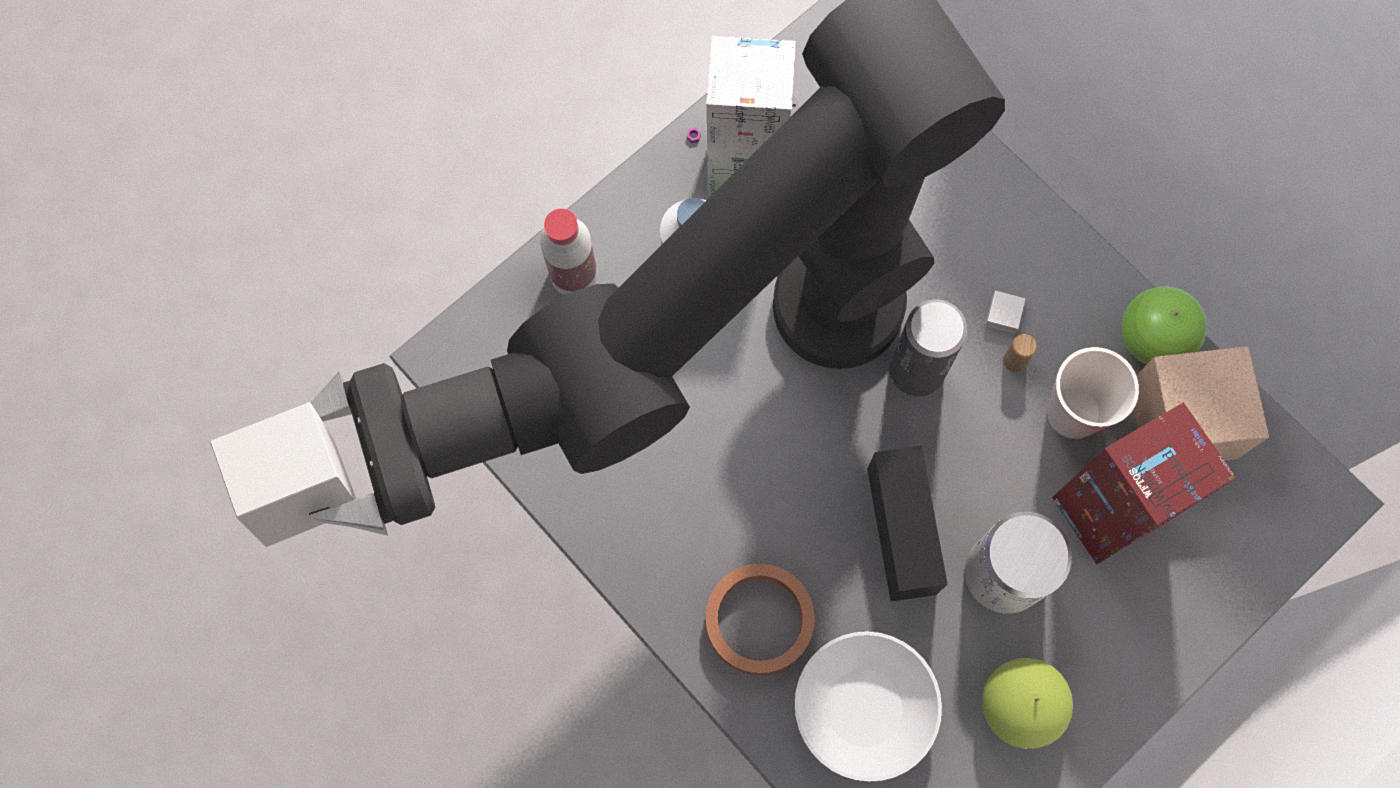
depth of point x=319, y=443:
1.0 m.
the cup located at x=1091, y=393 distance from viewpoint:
1.4 m.
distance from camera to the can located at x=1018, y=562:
1.2 m.
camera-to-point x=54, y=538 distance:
2.2 m.
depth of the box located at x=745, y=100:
1.3 m.
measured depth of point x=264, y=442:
1.0 m.
